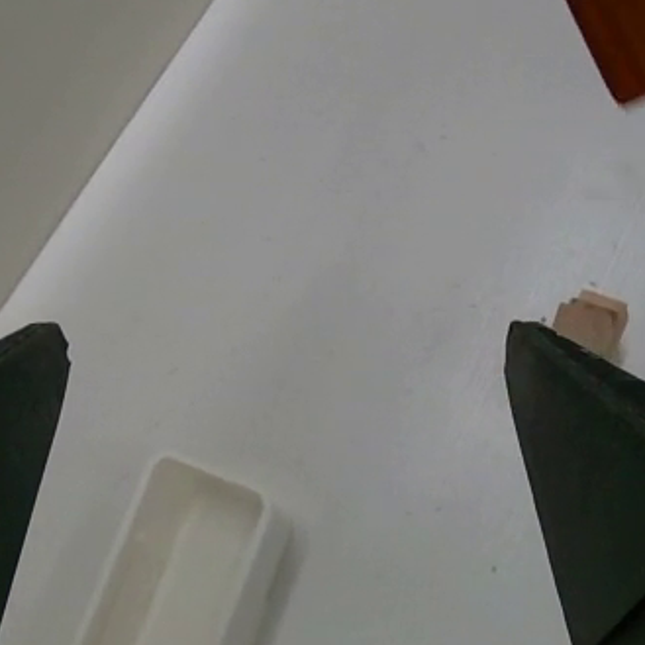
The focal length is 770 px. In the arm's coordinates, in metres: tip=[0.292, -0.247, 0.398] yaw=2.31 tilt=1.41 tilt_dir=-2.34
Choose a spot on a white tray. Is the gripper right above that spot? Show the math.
White tray: at (175, 616)
Going straight down, the gripper lands at: (516, 569)
Error right in the picture ≈ -0.232 m
Error up in the picture ≈ -0.019 m
Picture right, in the arm's axes = (cos(yaw), sin(yaw)) = (cos(2.31), sin(2.31)) = (-0.674, 0.739)
Picture up, in the arm's axes = (-sin(yaw), cos(yaw)) = (-0.739, -0.674)
Move = error right × picture right + error up × picture up = -0.232 × (-0.674, 0.739) + (-0.019) × (-0.739, -0.674) = (0.170, -0.159) m
Goal = tip + move = (0.292, -0.247) + (0.170, -0.159) = (0.462, -0.406) m
Distance to move = √(0.170² + (-0.159)²) = 0.233 m
Lined up (within 0.02 m)? 0.233 ≥ 0.02, so no
